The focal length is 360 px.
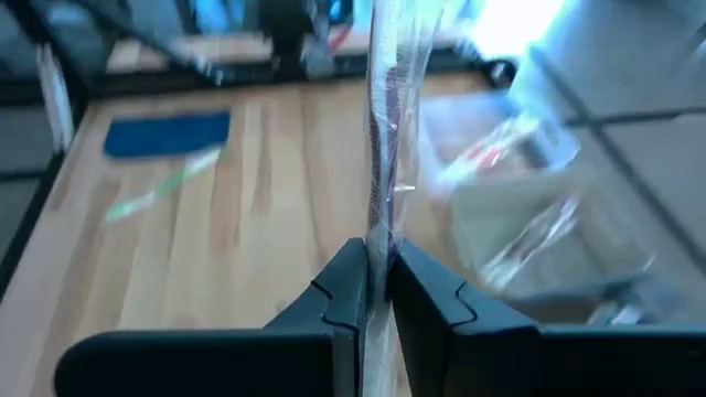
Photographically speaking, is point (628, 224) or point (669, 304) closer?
point (669, 304)

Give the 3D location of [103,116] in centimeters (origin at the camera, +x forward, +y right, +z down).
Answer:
(61.4, -42.8, -13.6)

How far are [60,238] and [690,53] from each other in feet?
10.83

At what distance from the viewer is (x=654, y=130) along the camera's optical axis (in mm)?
1854

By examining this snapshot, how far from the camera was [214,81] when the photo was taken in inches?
25.17

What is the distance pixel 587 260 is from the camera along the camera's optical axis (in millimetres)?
443

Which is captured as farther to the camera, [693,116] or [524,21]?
[524,21]

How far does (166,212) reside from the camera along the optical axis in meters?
0.50

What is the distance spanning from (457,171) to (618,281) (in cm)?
22.5

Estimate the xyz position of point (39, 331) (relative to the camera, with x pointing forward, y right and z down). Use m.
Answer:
(0.397, -0.349, 0.153)

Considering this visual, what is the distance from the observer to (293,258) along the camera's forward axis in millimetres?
457

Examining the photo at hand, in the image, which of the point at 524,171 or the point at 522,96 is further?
the point at 522,96

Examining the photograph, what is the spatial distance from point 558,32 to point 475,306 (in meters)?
3.00

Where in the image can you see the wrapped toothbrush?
(378, 248)

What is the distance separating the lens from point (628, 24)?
251.3 cm

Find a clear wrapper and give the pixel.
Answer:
[384,121]

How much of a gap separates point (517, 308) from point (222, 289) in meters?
0.34

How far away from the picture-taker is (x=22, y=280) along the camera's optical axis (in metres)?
0.43

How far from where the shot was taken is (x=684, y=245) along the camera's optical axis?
143.8cm
